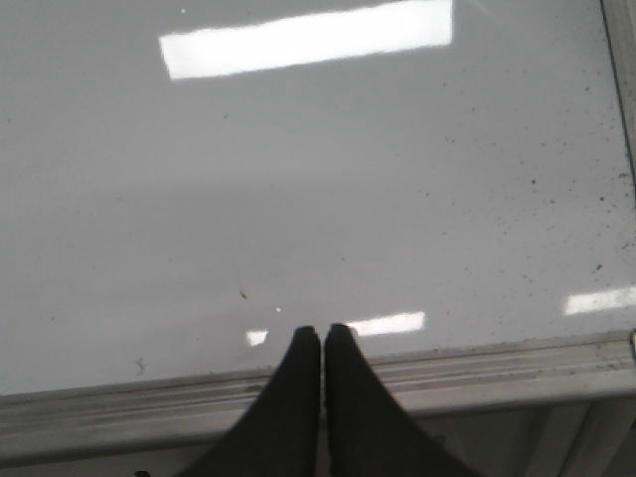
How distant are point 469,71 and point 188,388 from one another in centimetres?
15.9

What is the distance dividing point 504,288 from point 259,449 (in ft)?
0.460

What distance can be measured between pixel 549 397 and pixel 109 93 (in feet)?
0.642

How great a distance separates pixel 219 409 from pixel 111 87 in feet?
0.408

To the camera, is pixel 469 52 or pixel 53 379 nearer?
pixel 53 379

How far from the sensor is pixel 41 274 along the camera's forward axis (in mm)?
175

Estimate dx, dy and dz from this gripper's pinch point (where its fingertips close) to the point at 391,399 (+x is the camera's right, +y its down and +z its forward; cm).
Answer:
(1.1, -0.3, -3.6)

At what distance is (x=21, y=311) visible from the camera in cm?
17.3

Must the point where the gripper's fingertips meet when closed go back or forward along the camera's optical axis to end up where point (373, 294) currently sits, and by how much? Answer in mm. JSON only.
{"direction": "forward", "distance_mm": 64}

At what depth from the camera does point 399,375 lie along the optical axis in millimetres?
178

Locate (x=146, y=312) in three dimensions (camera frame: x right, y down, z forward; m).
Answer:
(-0.063, 0.030, 0.177)

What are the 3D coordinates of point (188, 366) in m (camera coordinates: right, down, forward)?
(-0.048, 0.049, 0.175)

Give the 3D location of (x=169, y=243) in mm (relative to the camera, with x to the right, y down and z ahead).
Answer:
(-56, 6, 180)

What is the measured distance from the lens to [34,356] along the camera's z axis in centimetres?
17.1

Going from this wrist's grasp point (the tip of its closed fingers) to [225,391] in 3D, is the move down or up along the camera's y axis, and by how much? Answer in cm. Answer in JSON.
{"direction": "down", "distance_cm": 2.6}

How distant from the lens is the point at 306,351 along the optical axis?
0.098m

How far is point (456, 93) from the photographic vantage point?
0.622 ft

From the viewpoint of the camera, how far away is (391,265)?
183 mm

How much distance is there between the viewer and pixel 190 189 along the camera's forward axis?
0.182 metres

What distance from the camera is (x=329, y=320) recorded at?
0.588ft

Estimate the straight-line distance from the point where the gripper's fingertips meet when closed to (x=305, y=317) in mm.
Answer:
62

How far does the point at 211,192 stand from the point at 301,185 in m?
0.034

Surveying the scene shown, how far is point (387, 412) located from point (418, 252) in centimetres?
11.3
